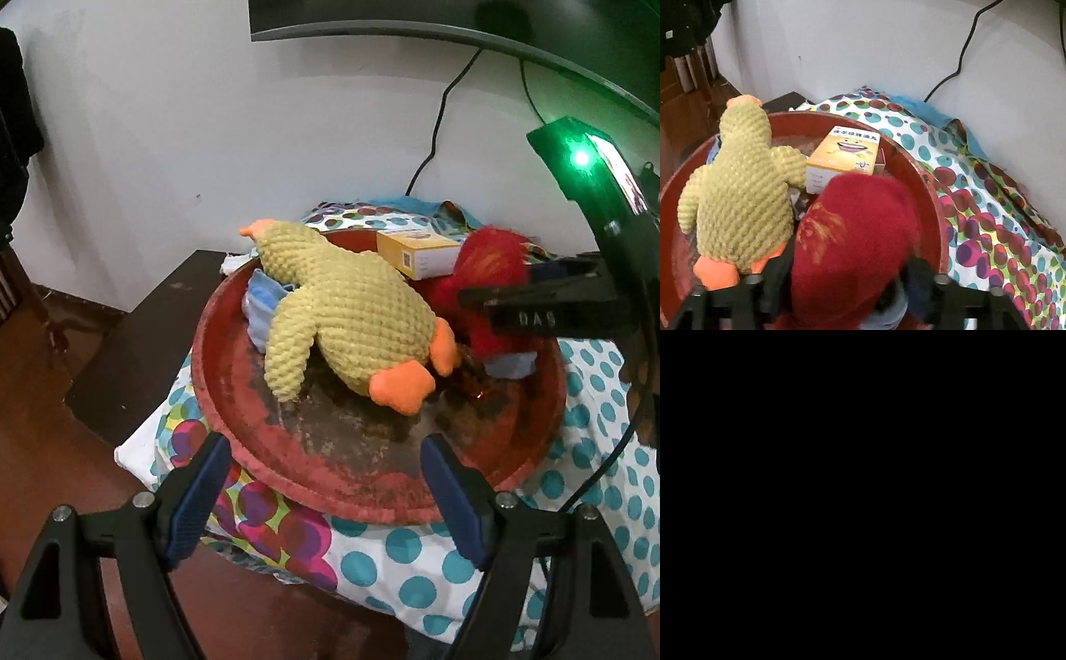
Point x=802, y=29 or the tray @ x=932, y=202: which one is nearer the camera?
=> the tray @ x=932, y=202
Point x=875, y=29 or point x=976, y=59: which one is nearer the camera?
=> point x=976, y=59
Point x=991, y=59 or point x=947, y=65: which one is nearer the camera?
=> point x=991, y=59
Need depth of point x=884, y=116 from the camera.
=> about 30.4 centimeters
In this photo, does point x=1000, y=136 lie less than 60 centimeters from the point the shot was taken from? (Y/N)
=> Y
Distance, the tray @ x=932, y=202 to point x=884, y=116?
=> about 16.3 centimeters
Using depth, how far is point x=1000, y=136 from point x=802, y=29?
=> about 58.2 centimeters
